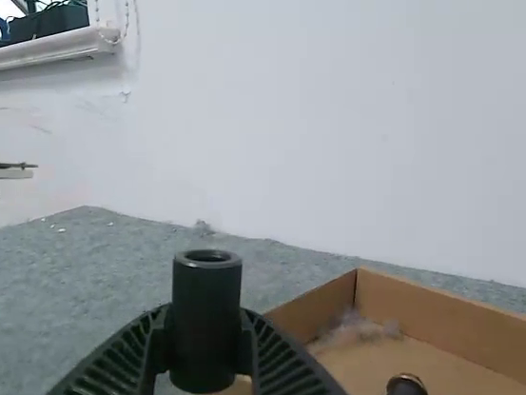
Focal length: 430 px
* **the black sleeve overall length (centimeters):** 3.9
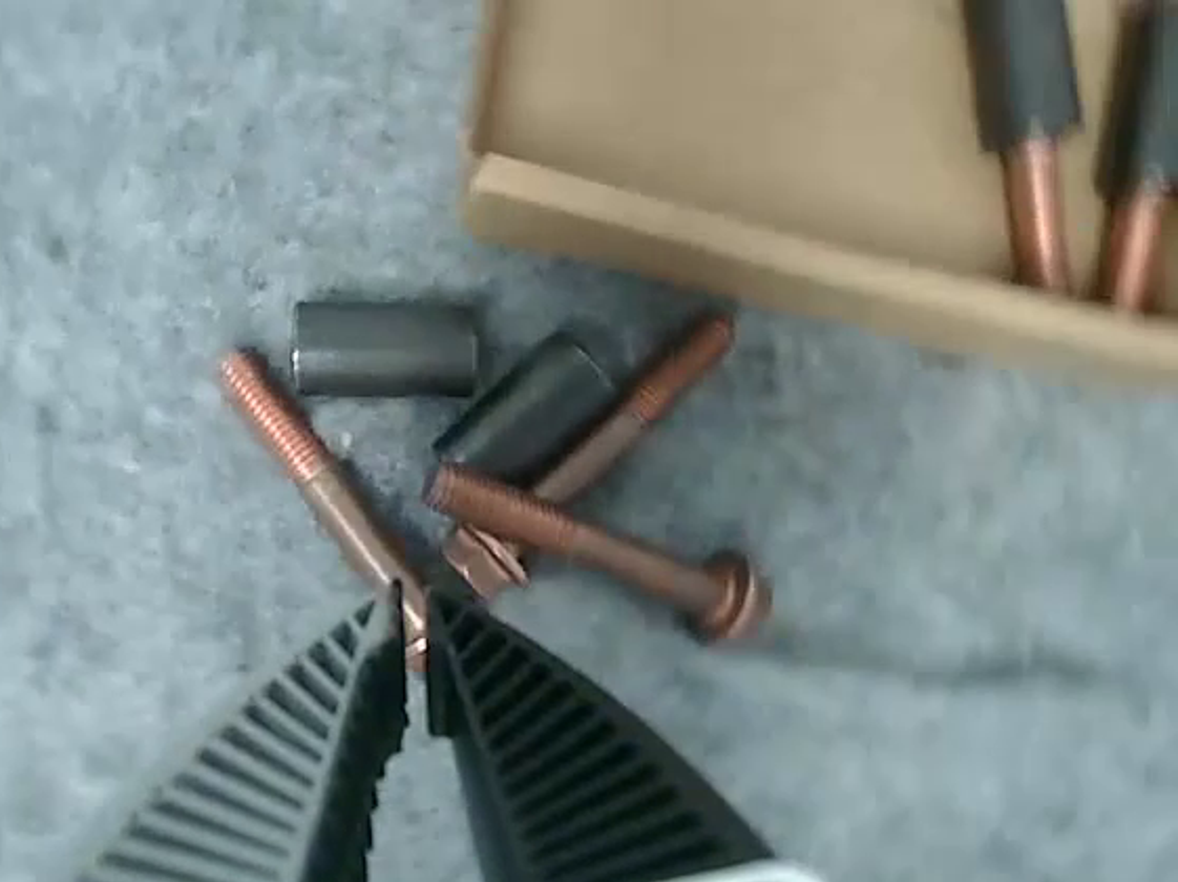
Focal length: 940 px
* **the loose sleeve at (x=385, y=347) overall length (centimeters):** 3.5
